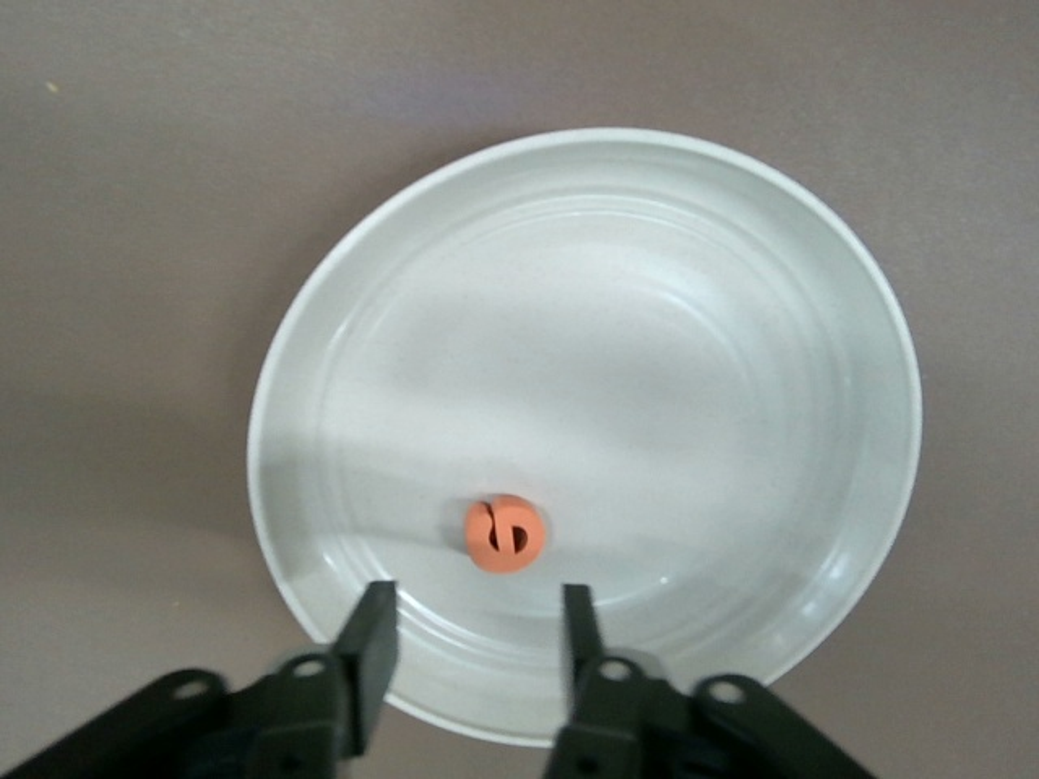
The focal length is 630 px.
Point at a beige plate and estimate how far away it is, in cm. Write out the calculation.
Location: (846, 307)
Opposite edges: (253, 521), (910, 336)
Apparent size = sqrt((910 - 253)**2 + (521 - 336)**2) = 683 px
Physical size ~ 19.4 cm
Depth = focal length * physical size / apparent size = 630 * 19.4 / 683 = 17.9 cm
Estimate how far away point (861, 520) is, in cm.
20.3
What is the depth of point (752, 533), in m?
0.22
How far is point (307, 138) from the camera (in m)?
0.17
